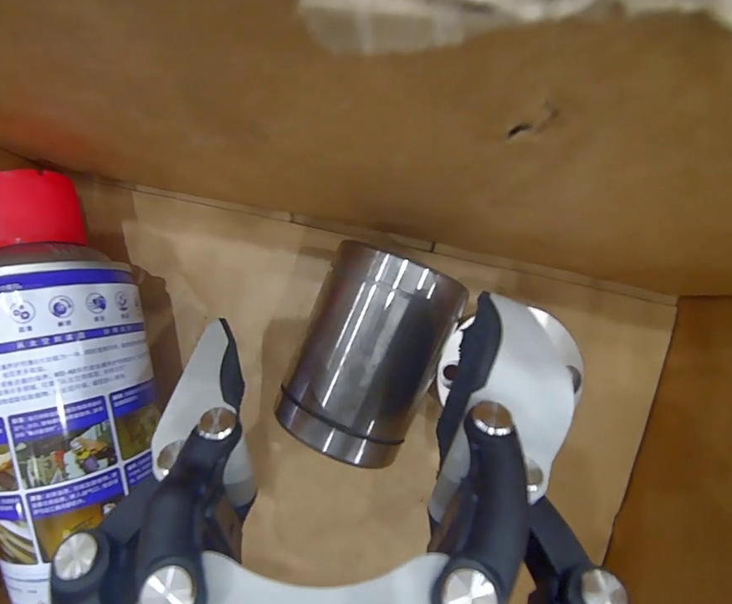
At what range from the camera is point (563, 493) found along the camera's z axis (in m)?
0.18

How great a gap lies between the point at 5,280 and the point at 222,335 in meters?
0.07

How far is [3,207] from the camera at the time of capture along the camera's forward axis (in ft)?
0.42

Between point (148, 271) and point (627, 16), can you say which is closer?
point (627, 16)

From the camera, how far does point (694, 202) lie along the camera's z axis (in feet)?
0.26

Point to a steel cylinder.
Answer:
[367,365]

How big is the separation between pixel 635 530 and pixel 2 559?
24.7 cm

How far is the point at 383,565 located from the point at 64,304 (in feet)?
0.57

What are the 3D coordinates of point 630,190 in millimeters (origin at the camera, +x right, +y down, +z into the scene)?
(50, -21, 79)

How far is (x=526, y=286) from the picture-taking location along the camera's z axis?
180 mm

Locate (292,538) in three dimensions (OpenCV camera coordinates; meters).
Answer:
(-0.037, 0.114, 0.180)

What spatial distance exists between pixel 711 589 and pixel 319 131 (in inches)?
7.43

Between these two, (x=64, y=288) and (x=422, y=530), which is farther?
(x=422, y=530)

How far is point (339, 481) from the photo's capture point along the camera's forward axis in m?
0.18

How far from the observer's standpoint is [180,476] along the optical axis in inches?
2.85

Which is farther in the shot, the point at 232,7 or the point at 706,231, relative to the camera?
the point at 706,231

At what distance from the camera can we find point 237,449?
0.08m

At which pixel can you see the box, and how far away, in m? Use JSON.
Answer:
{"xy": [401, 131], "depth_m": 0.074}

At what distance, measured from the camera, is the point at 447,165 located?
86 mm
